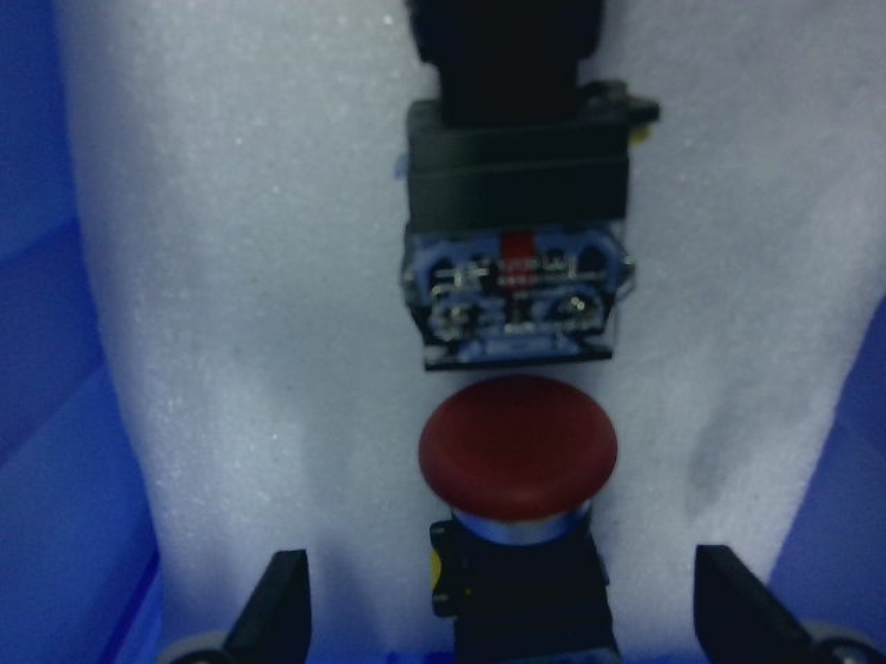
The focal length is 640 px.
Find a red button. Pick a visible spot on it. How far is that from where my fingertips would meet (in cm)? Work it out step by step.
Where the fingertips would meet: pixel (496, 564), depth ≈ 16.0 cm
Red button: pixel (518, 448), depth ≈ 12.4 cm
Forward = object depth − fingertip depth = 12.4 − 16.0 = -3.6 cm
Right of the fingertips ≈ 0.1 cm
Down from the fingertips ≈ -3.5 cm
Straight-line distance = √(forward² + right² + down²) = √((-3.6)² + 0.1² + (-3.5)²) = 5.0 cm
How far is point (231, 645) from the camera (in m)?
0.111
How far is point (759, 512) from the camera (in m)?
0.164
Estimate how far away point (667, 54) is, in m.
0.116
